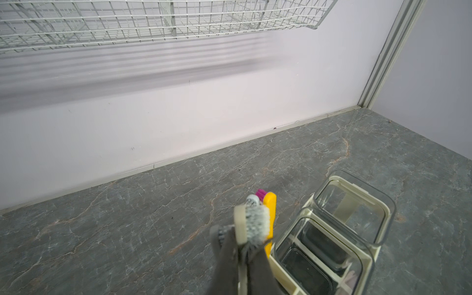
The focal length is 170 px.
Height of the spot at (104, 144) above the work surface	66mm.
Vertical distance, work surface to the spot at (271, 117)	27mm.
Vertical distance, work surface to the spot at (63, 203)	0mm.
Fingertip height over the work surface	190mm.
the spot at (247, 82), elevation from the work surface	138mm.
